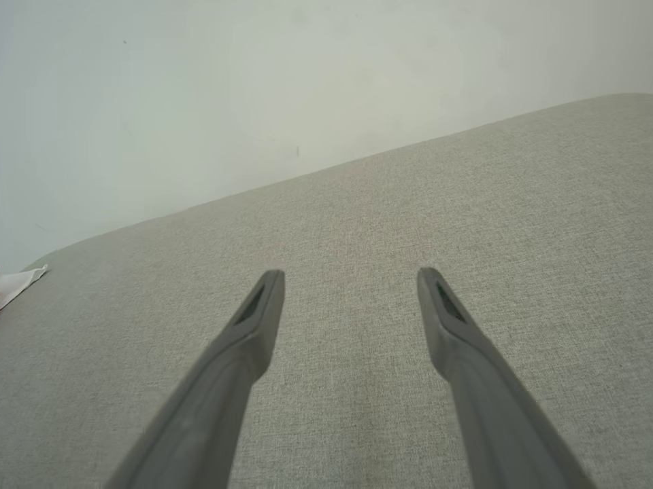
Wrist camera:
**Question:** Quick one: the surface at 483,430 nearer the lens than the surface at 312,91?
**Answer:** Yes.

**Question:** Quick one: the surface at 369,423 nearer the lens than the surface at 586,64?
**Answer:** Yes.

**Question:** Quick one: the surface at 482,420 nearer the lens than the surface at 452,178?
**Answer:** Yes.

